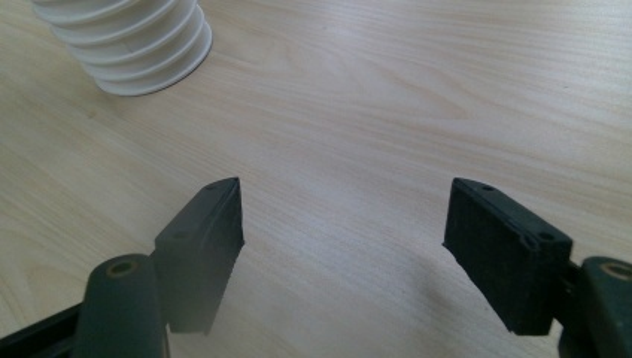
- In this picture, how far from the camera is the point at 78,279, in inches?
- Approx. 5.7 inches.
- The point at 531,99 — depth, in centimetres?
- Approx. 16.2 centimetres.
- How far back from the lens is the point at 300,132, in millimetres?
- Approx. 172 millimetres.
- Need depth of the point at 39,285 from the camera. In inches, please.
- Approx. 5.7 inches.
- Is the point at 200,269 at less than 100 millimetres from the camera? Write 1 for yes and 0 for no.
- 1
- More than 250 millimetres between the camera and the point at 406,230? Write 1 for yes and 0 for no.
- 0
